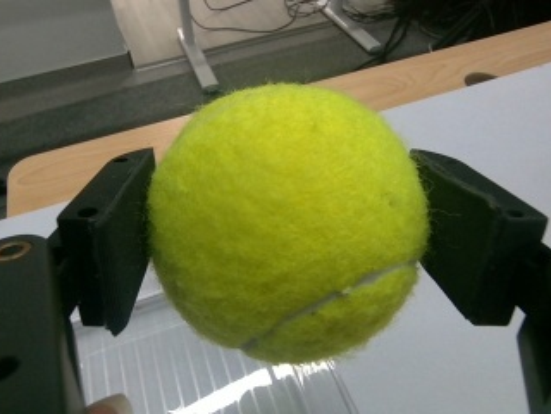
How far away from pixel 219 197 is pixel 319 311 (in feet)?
0.10

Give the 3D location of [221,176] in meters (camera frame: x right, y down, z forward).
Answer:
(-0.012, -0.006, 0.080)

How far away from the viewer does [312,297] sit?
0.08m

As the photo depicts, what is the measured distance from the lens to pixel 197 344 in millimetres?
244

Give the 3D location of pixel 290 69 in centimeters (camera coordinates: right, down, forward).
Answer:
(6.4, -61.8, 169.2)

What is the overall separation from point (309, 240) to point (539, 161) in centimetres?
37.5

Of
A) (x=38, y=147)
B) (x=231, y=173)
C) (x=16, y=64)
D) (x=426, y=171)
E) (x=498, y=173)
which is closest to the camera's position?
(x=231, y=173)

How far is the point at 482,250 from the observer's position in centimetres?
8.2

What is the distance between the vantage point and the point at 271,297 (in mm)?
78

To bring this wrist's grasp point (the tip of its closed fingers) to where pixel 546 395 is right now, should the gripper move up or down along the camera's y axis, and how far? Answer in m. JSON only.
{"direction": "down", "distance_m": 0.038}

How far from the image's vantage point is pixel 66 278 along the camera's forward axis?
74mm

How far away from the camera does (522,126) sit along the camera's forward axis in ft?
1.28

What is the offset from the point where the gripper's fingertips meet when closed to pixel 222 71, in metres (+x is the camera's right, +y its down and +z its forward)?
(-0.237, -0.605, 1.565)

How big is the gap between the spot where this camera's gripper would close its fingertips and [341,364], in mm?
173

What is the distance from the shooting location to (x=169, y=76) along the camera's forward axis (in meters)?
1.65

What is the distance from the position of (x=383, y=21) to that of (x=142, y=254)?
7.243 ft

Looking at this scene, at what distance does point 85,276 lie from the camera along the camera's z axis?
0.08 meters

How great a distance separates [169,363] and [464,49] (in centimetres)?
54.3

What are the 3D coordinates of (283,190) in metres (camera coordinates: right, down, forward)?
(0.001, -0.003, 0.077)

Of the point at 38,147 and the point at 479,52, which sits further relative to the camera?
the point at 38,147

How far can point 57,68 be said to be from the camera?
1567 mm

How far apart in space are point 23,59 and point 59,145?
47.0 cm

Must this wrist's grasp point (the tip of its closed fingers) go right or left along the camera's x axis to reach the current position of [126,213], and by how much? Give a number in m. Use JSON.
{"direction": "left", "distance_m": 0.034}

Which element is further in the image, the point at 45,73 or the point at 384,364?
the point at 45,73

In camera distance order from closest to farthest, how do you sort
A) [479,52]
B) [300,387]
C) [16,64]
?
[300,387]
[479,52]
[16,64]

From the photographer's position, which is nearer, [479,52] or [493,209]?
[493,209]
